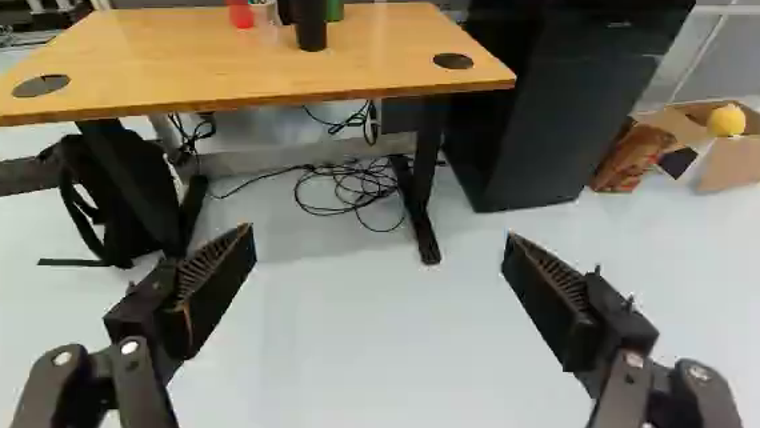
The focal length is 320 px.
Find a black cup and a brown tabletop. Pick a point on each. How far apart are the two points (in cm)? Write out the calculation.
Black cup: at (308, 14), depth ≈ 69.1 cm
Brown tabletop: at (140, 54), depth ≈ 70.6 cm
Offset in the image plane ≈ 38.8 cm
Depth offset = 70.6 − 69.1 = 1.5 cm
Total distance = √(offset in the image plane² + depth offset²) = √(38.8² + 1.5²) = 38.8 cm
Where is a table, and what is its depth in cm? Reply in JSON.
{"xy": [379, 67], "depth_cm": 69.9}
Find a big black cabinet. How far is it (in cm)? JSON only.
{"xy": [566, 100], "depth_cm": 98.4}
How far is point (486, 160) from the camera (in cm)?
117.1
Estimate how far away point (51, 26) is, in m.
2.417
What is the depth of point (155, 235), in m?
0.999
